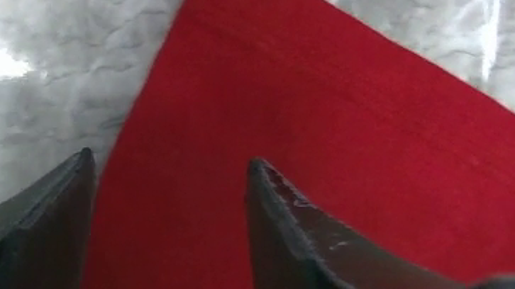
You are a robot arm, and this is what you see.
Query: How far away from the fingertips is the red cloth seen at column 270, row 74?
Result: approximately 4.7 cm
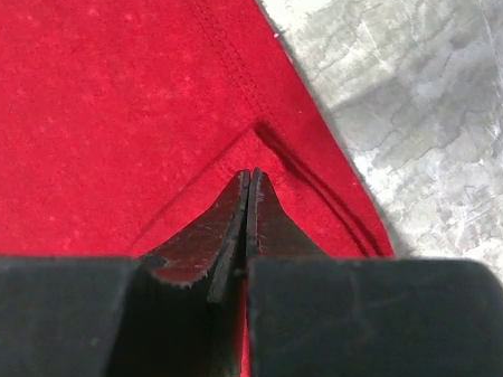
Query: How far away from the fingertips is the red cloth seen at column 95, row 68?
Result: approximately 9.2 cm
